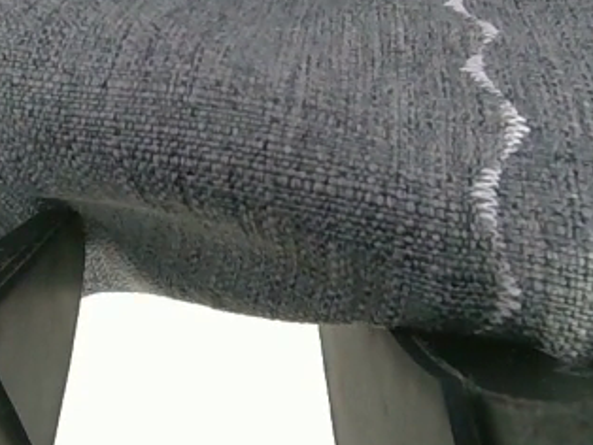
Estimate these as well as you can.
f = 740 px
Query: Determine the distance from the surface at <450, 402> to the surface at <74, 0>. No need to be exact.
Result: about 8 centimetres
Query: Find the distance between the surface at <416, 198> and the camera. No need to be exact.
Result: about 9 centimetres
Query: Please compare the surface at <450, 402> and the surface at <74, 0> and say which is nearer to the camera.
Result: the surface at <450, 402>
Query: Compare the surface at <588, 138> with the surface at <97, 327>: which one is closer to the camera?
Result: the surface at <588, 138>
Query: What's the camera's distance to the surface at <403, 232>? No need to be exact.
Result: about 9 centimetres
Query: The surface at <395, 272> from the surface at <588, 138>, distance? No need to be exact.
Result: about 3 centimetres
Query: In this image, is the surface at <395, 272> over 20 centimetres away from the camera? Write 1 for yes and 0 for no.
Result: 0
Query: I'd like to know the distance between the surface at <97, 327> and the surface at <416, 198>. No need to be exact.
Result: about 17 centimetres
